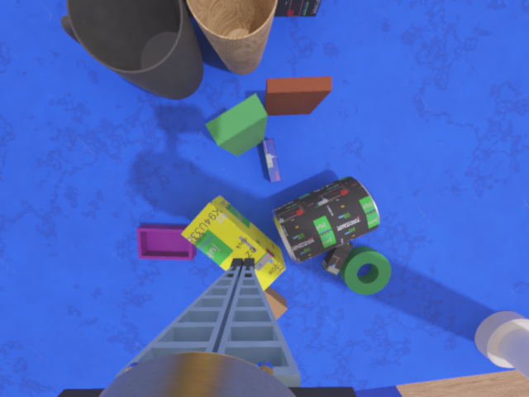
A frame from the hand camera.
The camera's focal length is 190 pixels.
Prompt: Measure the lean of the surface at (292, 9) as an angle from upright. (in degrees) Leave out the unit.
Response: 0

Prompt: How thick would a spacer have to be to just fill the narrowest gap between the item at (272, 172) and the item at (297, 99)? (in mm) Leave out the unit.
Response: 33

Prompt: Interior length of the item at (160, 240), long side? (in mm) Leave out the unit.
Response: 65

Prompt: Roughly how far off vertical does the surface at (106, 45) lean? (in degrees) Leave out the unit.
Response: 4

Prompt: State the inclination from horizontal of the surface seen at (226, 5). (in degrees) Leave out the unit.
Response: 81

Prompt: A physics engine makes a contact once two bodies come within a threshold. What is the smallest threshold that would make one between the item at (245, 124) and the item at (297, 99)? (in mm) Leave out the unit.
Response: 20

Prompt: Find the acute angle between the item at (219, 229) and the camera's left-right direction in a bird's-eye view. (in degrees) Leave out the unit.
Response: 43

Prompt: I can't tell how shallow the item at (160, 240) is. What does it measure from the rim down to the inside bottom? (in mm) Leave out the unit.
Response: 15

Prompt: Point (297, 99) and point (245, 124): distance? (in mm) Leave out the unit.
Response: 93

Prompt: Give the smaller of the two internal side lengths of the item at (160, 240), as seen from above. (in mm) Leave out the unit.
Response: 35

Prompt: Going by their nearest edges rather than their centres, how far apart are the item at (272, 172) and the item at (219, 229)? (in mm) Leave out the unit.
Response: 62

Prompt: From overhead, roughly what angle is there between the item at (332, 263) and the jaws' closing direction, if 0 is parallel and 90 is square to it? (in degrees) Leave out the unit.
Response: 64

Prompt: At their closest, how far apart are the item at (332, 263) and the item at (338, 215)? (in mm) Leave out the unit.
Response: 15

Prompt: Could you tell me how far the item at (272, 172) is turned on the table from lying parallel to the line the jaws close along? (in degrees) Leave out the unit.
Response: 79

